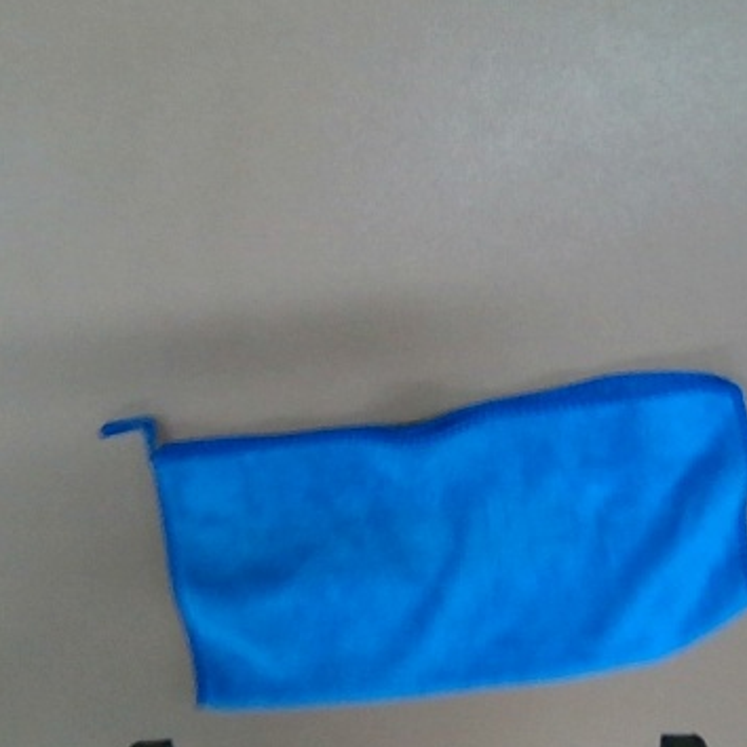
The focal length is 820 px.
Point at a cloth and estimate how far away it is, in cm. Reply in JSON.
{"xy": [556, 534], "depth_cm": 39.7}
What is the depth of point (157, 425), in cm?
38.5
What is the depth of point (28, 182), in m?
0.353
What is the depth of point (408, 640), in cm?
41.5
